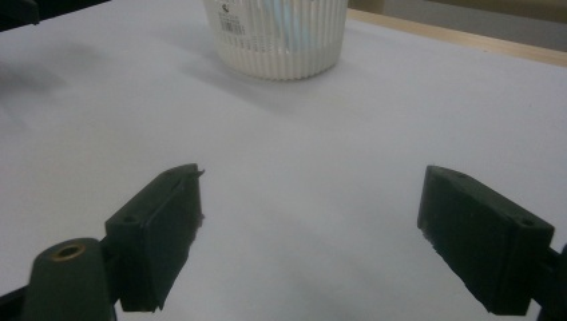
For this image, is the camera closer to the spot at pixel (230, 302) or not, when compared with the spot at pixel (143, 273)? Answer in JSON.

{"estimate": false}

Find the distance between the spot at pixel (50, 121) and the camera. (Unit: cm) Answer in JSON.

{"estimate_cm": 27.7}

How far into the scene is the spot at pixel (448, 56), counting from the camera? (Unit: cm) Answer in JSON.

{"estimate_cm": 32.6}

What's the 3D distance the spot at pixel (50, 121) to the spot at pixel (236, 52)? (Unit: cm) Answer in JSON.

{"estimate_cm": 19.1}

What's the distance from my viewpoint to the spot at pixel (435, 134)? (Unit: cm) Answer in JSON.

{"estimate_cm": 23.4}

